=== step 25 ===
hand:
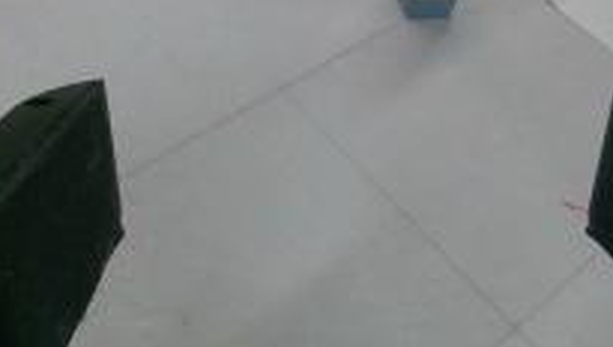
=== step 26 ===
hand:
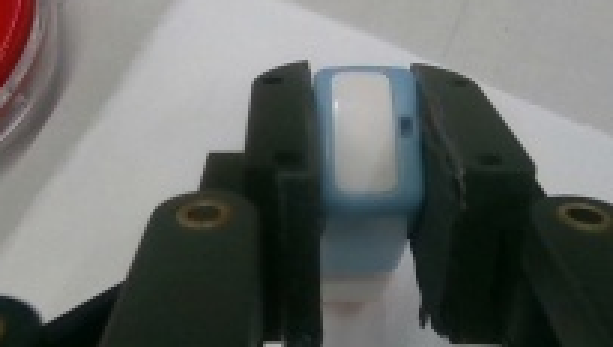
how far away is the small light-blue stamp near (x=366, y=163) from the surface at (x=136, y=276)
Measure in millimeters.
43 millimeters
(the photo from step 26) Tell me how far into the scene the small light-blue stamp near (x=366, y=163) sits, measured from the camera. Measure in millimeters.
100 millimeters
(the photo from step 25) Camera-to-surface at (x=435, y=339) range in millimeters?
153 millimeters
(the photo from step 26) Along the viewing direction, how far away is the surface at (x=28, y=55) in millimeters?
143 millimeters
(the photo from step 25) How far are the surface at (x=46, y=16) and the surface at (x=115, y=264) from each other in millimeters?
89 millimeters
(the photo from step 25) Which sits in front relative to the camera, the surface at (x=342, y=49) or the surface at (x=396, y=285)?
the surface at (x=396, y=285)
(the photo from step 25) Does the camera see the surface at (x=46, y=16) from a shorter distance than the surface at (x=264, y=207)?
no
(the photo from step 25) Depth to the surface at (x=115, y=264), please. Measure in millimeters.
159 millimeters
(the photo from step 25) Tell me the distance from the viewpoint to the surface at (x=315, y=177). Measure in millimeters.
176 millimeters
